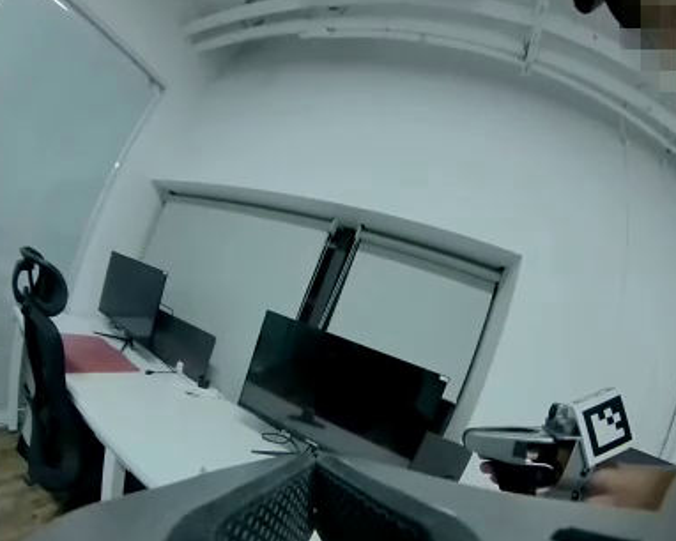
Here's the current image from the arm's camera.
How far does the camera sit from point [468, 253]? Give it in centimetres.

About 119.2 cm

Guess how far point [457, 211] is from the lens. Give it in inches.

About 44.3 in

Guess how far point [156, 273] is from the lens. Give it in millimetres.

About 1070 mm

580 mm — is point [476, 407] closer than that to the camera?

No

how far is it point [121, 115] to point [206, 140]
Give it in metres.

About 0.598 m

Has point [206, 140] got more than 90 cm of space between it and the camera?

Yes

